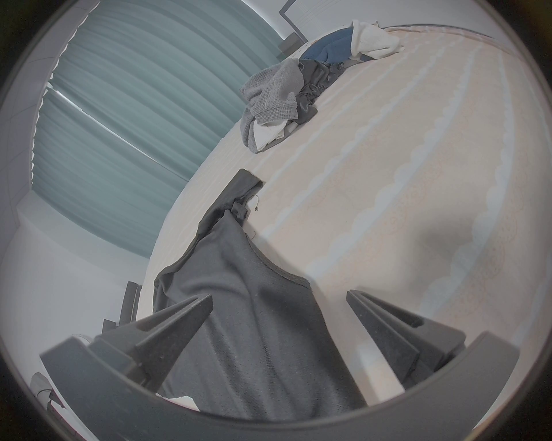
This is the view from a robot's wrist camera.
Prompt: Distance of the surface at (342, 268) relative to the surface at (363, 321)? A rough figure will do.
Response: 4 centimetres.

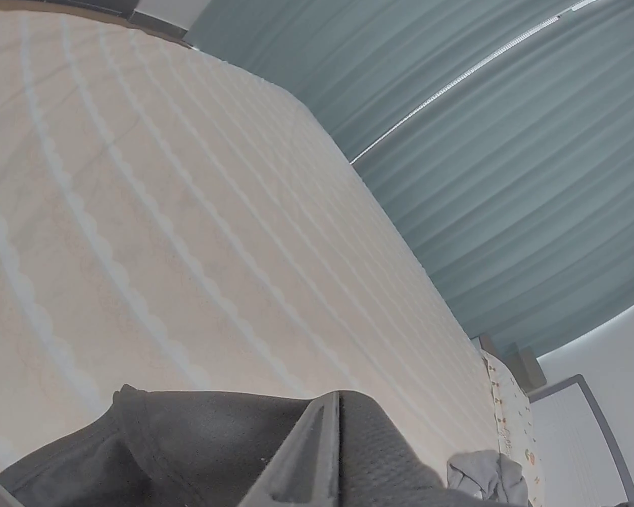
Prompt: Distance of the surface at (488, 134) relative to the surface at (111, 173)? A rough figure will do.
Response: 145 centimetres.

